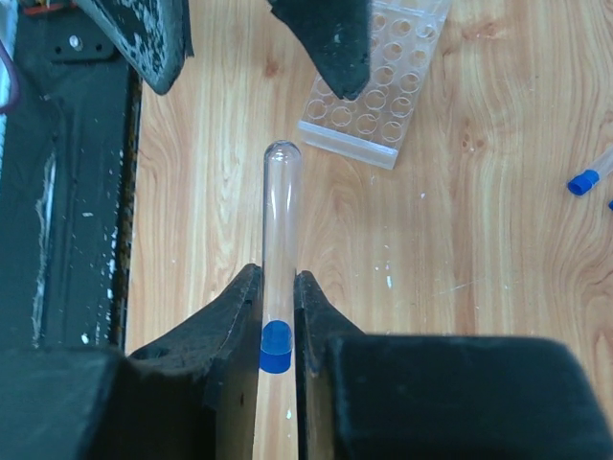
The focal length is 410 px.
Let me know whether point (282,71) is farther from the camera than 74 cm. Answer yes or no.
no
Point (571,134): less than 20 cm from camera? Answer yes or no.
no
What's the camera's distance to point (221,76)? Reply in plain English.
34.7 cm or so.
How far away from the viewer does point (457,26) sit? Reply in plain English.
32.6 cm or so.
